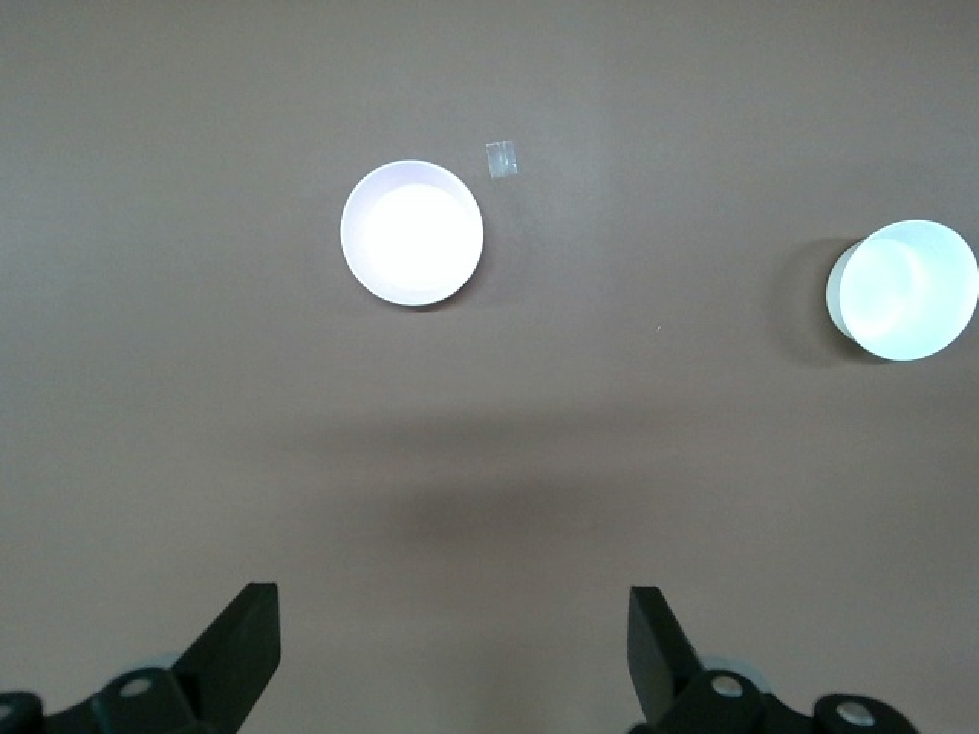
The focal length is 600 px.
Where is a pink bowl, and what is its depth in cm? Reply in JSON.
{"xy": [412, 233], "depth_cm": 52.9}
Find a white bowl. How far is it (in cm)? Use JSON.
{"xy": [901, 292], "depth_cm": 53.3}
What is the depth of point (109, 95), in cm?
50.9
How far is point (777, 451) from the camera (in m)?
0.566
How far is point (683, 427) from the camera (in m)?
0.562
